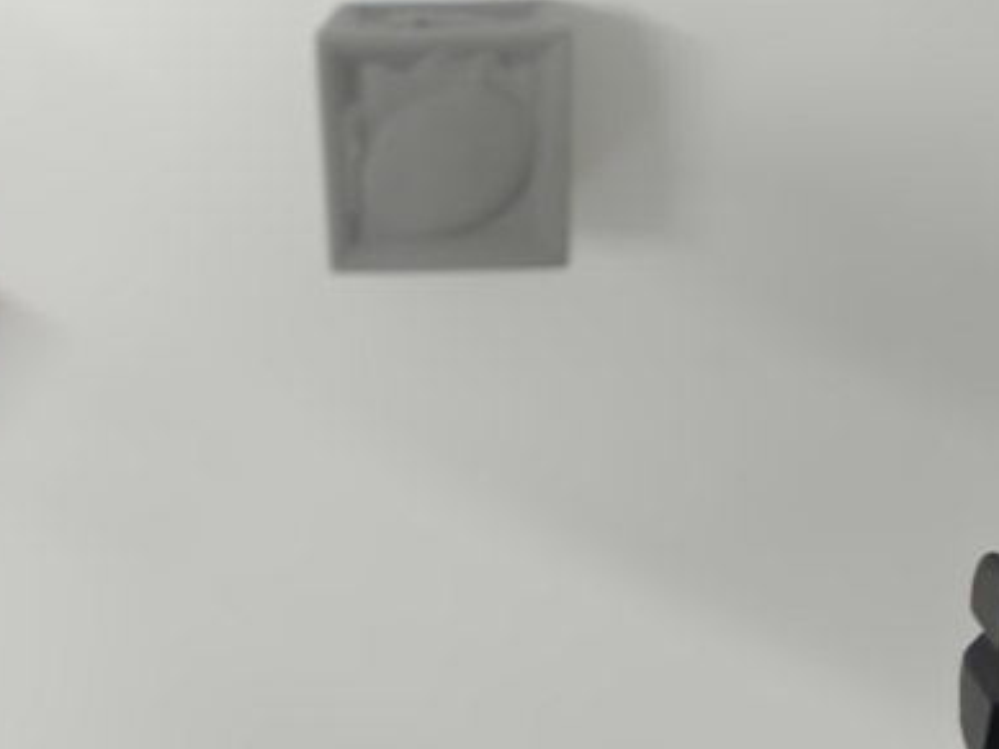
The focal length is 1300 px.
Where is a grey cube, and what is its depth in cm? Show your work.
Position in the image: (444, 93)
Edge pixels: (325, 135), (570, 135)
Span in pixels = 570 - 325 = 245 px
Physical span ≈ 5.3 cm
Distance from the camera = focal length × physical span / span in pixels = 1300 × 5.3 / 245 = 28.1 cm
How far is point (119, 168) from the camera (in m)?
0.336
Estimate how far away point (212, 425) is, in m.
0.357
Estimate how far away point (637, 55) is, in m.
0.328
